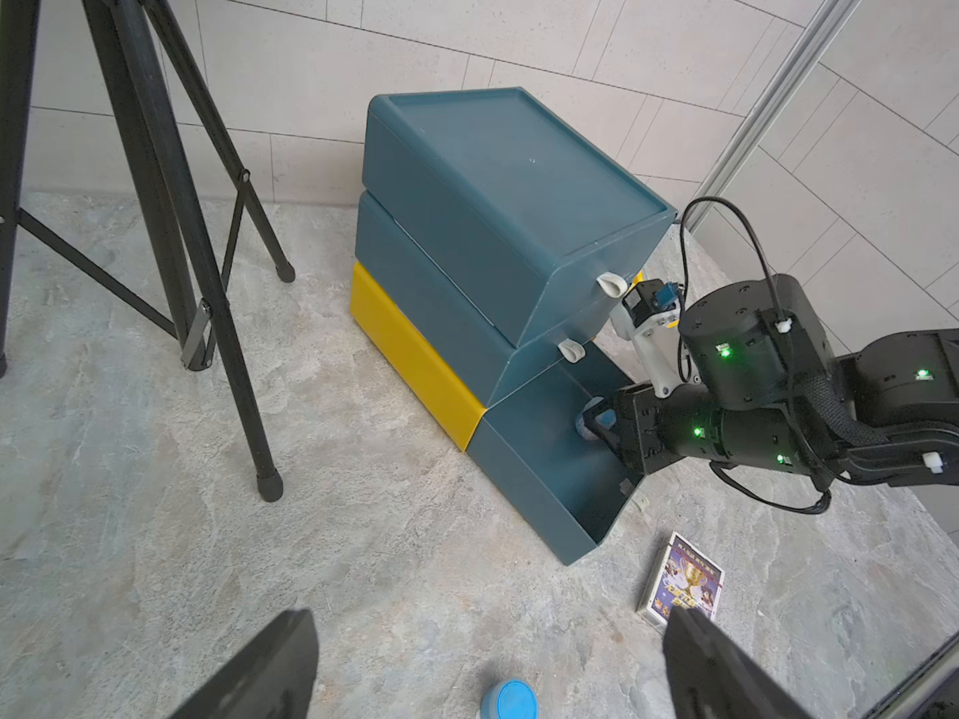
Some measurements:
**How much farther forward along the gripper's axis is the blue can than the fingertips? (Unit: cm)**
11.3cm.

**How should I move — left/right, up/down — so the gripper aims at the blue can? (Unit: cm)**
Right by 1.1cm / down by 24.3cm.

**Determine the lateral and vertical displacement of the end effector required to align it with the tripod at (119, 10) in the gripper's own frame. (Unit: cm)**
Left by 16.3cm / up by 13.0cm.

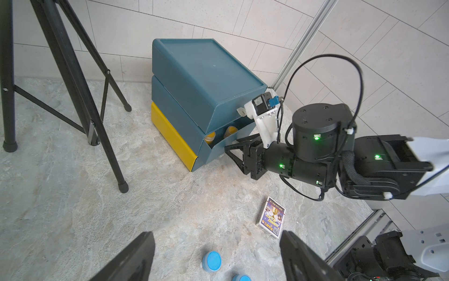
**How much farther forward along the gripper's axis is the tripod than the fingertips? (Unit: cm)**
15.8cm.

**How should I move — left/right, up/down — so the gripper aims at the blue can at (211, 259)? (Unit: cm)**
Left by 1.3cm / down by 23.4cm.

**Determine the lateral and vertical displacement of the end effector required to align it with the tripod in the gripper's own frame. (Unit: cm)**
Left by 19.0cm / up by 13.7cm.

